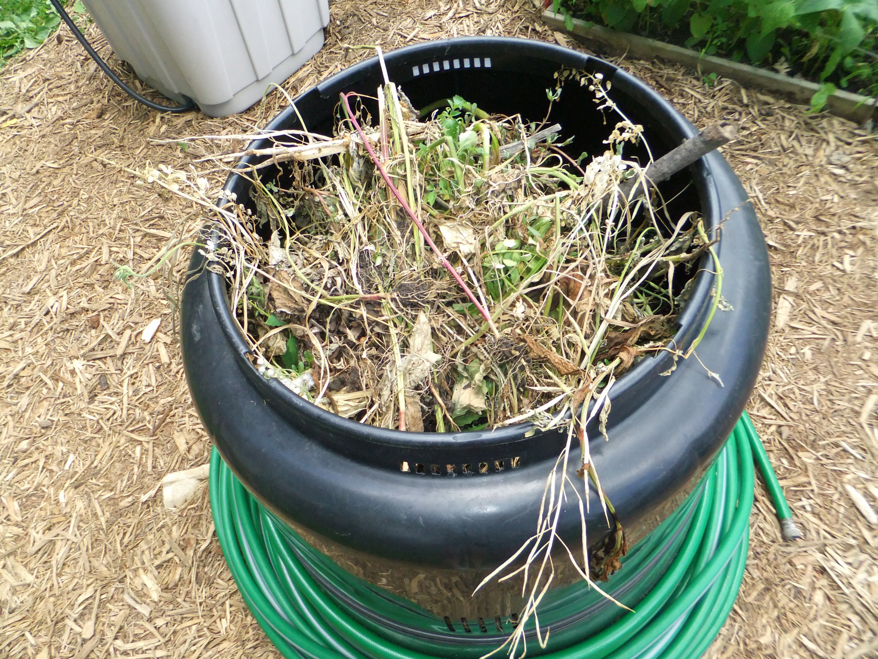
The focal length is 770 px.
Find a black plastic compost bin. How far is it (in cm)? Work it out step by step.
Position in the image: (489, 473)
Opposite edges: (305, 539), (722, 156)
Apparent span = √((722 − 305)² + (539 − 156)²) = 566 px
Physical span ≈ 58.9 cm
Distance from the camera = focal length × physical span ÷ apparent span = 770 × 58.9 ÷ 566 = 80.1 cm
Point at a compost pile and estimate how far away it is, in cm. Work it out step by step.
Position in the image: (455, 264)
Opposite edges: (209, 257), (690, 268)
Apparent span = √((690 − 209)² + (268 − 257)²) = 481 px
Physical span ≈ 60.6 cm
Distance from the camera = focal length × physical span ÷ apparent span = 770 × 60.6 ÷ 481 = 97.0 cm
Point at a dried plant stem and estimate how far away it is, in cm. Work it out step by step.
Position in the image: (415, 219)
Opposite edges: (341, 96), (496, 335)
Apparent span = √((496 − 341)² + (335 − 96)²) = 285 px
Physical span ≈ 32.8 cm
Distance from the camera = focal length × physical span ÷ apparent span = 770 × 32.8 ÷ 285 = 88.6 cm
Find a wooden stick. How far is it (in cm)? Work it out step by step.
Position in the image: (678, 160)
Opposite edges: (606, 204), (732, 125)
Apparent span = √((732 − 606)² + (204 − 125)²) = 149 px
Physical span ≈ 17.1 cm
Distance from the camera = focal length × physical span ÷ apparent span = 770 × 17.1 ÷ 149 = 88.4 cm
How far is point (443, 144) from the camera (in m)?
1.032
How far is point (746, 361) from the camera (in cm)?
84.3
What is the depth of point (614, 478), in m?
0.769
